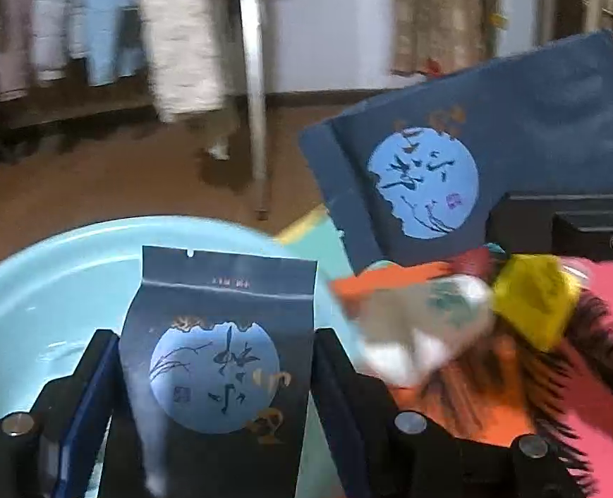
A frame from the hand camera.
the spot at (185,190) depth from viewpoint (mm):
1551
viewer distance to the spot at (253,326) (mm):
116
more remote of the spot at (573,113) and the spot at (126,128):
spot at (126,128)
depth at the spot at (39,247) (mm):
272
the spot at (130,496) z distance from camera (mm):
93
the spot at (448,94) camera depth (mm):
112
